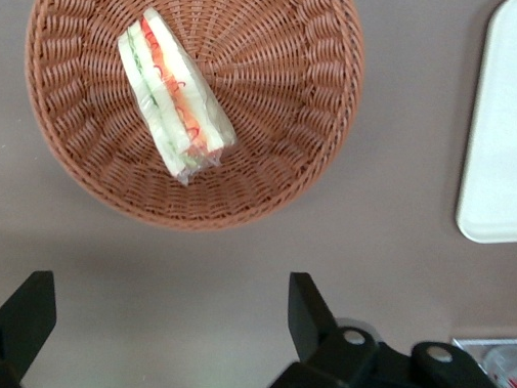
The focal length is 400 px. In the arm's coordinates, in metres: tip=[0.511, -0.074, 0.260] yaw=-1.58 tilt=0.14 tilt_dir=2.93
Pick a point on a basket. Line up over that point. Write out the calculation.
Basket: at (305, 136)
Going straight down, the gripper lands at: (191, 167)
Offset right in the image ≈ 0.104 m
Offset up in the image ≈ -0.003 m
Image right, in the arm's axes = (cos(yaw), sin(yaw)) = (cos(-1.58), sin(-1.58)) = (-0.009, -1.000)
Image up, in the arm's axes = (-sin(yaw), cos(yaw)) = (1.000, -0.009)
Move = offset right × image right + offset up × image up = 0.104 × (-0.009, -1.000) + (-0.003) × (1.000, -0.009) = (-0.004, -0.104) m
Goal = tip + move = (0.511, -0.074) + (-0.004, -0.104) = (0.507, -0.178) m
Length of the move = √((-0.004)² + (-0.104)²) = 0.104 m
Lined up already (within 0.02 m)? 0.104 ≥ 0.02, so no
